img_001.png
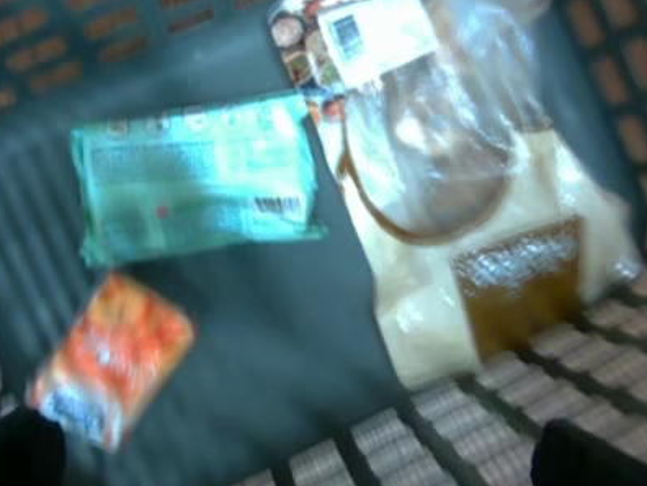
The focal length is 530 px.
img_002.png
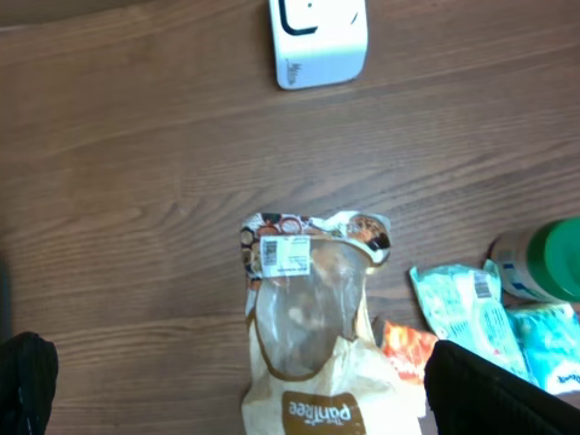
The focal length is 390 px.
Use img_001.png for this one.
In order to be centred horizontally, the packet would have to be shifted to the right.
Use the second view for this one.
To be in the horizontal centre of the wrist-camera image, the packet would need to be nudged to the left.
